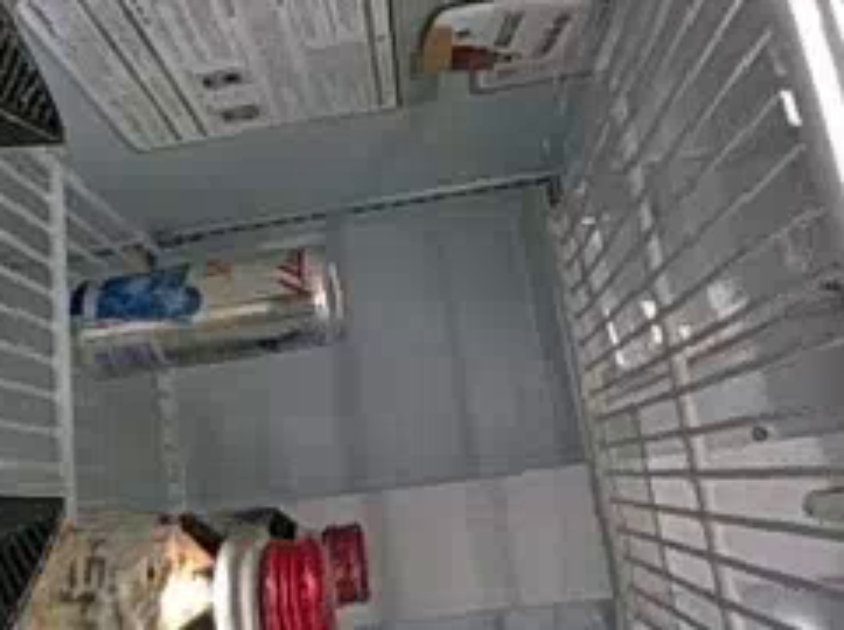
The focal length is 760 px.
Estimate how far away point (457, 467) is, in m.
0.510
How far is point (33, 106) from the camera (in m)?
0.159
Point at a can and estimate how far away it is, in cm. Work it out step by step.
Position in the image: (204, 313)
Opposite edges: (76, 330), (337, 294)
Size in pixels = √((337 − 76)² + (330 − 294)²) = 263 px
Real size ≈ 13.0 cm
Distance from the camera = focal length × real size ÷ size in pixels = 760 × 13.0 ÷ 263 = 37.6 cm
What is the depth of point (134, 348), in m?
0.378
